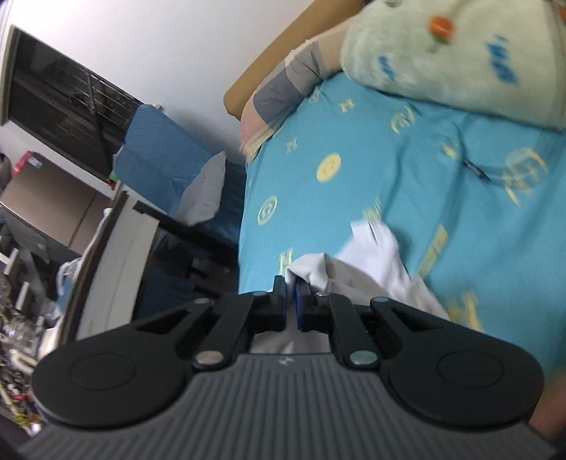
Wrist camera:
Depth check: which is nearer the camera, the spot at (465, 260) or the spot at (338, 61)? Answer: spot at (465, 260)
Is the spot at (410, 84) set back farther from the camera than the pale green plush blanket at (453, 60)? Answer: yep
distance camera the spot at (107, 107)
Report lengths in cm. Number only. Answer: 127.6
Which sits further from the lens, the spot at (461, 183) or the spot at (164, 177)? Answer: spot at (164, 177)
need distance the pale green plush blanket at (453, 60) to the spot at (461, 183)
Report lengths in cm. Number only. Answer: 17.4
